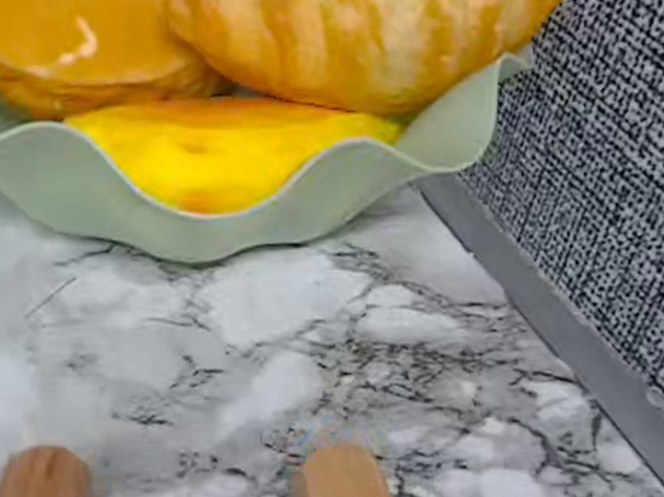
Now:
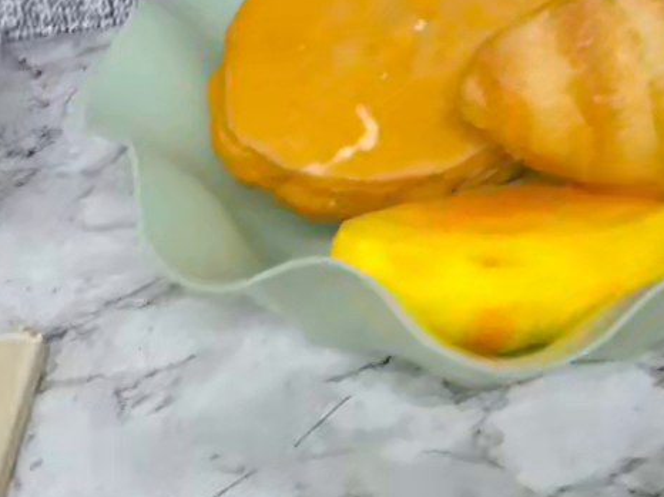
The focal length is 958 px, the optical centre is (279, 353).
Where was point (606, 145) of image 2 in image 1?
[288, 57]
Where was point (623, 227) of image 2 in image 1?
[303, 124]
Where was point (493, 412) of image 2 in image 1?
[202, 287]
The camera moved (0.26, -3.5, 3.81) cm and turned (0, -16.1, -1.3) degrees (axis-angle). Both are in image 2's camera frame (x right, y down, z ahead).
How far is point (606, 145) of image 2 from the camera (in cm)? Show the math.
Same point in image 1: (288, 57)
Lens distortion: small, but non-square pixels can throw off triangulation
Estimated depth ≈ 25.0 cm
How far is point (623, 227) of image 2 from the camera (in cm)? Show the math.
Same point in image 1: (303, 124)
Lens distortion: small, but non-square pixels can throw off triangulation
Estimated depth ≈ 25.3 cm
